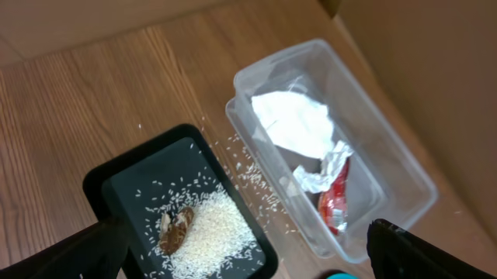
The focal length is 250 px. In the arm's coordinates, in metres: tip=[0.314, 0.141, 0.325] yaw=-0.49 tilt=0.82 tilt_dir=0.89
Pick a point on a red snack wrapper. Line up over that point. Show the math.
Red snack wrapper: at (331, 205)
Where the gripper would land: (207, 230)
Error right in the image: about 0.206 m
Error up in the image: about 0.042 m
Image right, in the arm's axes = (cos(yaw), sin(yaw)) = (cos(-0.49), sin(-0.49)) = (0.882, -0.471)
Image up, in the arm's axes = (-sin(yaw), cos(yaw)) = (0.471, 0.882)
Move = error right * image right + error up * image up = 0.206 * (0.882, -0.471) + 0.042 * (0.471, 0.882) = (0.201, -0.060) m
Target = tip + move = (0.314, 0.141) + (0.201, -0.060) = (0.515, 0.081) m
Distance to move = sqrt(0.201^2 + (-0.060)^2) = 0.210 m
Lined up before the move (within 0.02 m)? 0.210 >= 0.02, so no
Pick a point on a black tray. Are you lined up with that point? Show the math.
Black tray: at (175, 155)
Where the gripper would land: (207, 230)
Error right in the image: about -0.063 m
Error up in the image: about 0.122 m
Image right, in the arm's axes = (cos(yaw), sin(yaw)) = (cos(-0.49), sin(-0.49)) = (0.882, -0.471)
Image up, in the arm's axes = (-sin(yaw), cos(yaw)) = (0.471, 0.882)
Move = error right * image right + error up * image up = -0.063 * (0.882, -0.471) + 0.122 * (0.471, 0.882) = (0.002, 0.137) m
Target = tip + move = (0.314, 0.141) + (0.002, 0.137) = (0.316, 0.278) m
Distance to move = sqrt(0.002^2 + 0.137^2) = 0.137 m
Lined up (within 0.02 m)? 0.137 >= 0.02, so no
